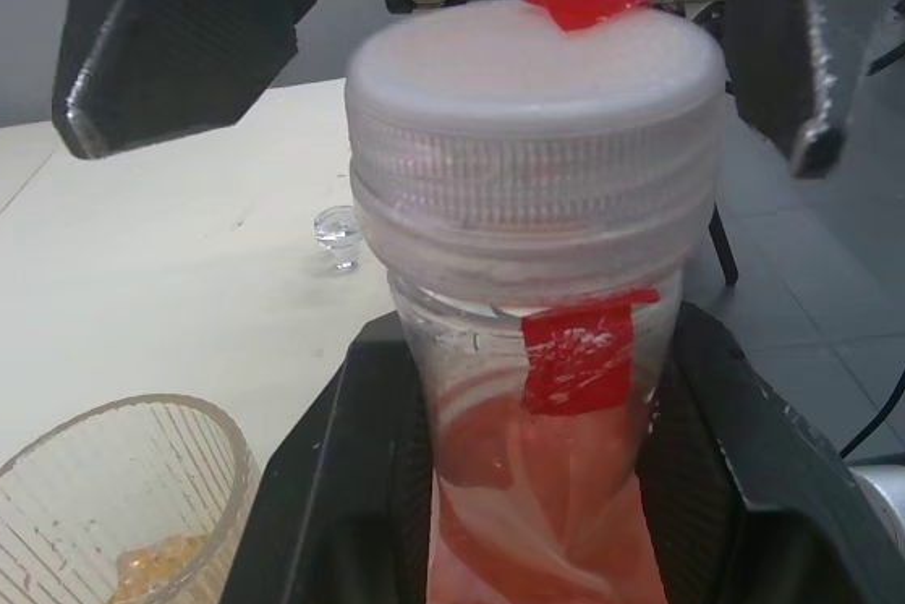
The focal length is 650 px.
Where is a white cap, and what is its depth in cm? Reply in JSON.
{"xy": [536, 159], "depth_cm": 5.0}
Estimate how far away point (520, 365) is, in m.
0.060
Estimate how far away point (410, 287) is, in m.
0.062
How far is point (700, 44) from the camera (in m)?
0.057
